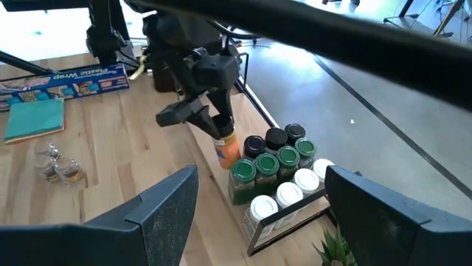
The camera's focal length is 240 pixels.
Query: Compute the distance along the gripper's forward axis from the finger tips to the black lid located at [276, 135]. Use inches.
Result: The black lid located at [276, 135]: 13.8 in.
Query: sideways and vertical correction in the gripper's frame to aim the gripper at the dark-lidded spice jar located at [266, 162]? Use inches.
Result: In the gripper's frame, pointing the fingers straight at the dark-lidded spice jar located at [266, 162] calls for a shift of 1.5 in right and 5.7 in down.
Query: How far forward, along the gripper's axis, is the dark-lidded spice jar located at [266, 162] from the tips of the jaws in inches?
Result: The dark-lidded spice jar located at [266, 162] is 11.7 in ahead.
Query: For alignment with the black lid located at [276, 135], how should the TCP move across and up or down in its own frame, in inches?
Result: In the gripper frame, pointing the fingers straight at the black lid located at [276, 135] calls for a shift of 2.4 in right and 4.5 in down.
